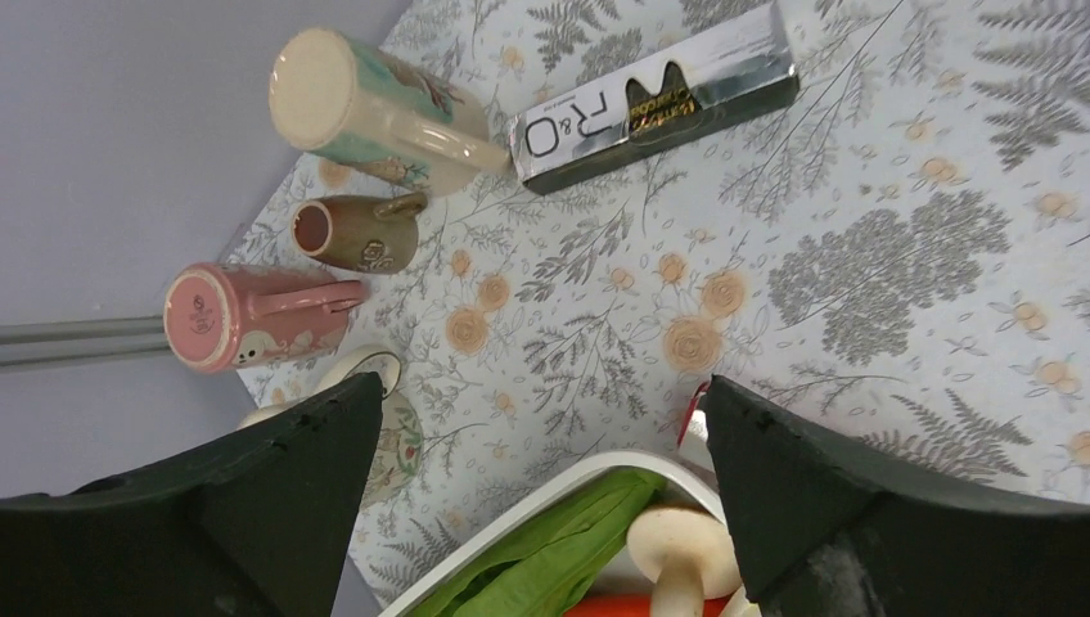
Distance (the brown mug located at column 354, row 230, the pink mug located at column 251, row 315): 10.1 centimetres.
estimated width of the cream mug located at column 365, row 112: 7.7 centimetres.
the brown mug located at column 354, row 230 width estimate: 5.9 centimetres.
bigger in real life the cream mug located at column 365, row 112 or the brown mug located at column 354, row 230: The cream mug.
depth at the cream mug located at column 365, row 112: 33.2 centimetres.
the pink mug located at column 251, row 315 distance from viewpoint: 41.6 centimetres.
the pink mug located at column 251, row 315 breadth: 7.7 centimetres.
